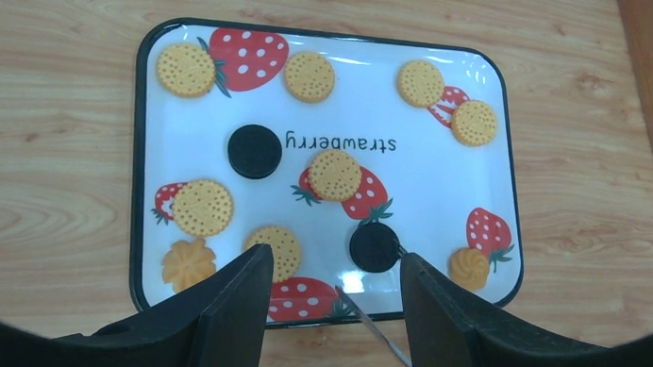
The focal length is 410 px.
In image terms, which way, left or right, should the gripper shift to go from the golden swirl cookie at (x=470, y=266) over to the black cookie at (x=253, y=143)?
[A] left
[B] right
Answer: A
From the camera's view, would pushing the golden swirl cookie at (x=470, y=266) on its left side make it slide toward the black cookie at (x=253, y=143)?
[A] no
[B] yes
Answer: A
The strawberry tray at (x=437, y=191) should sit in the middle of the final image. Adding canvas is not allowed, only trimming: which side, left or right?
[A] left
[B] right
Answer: A
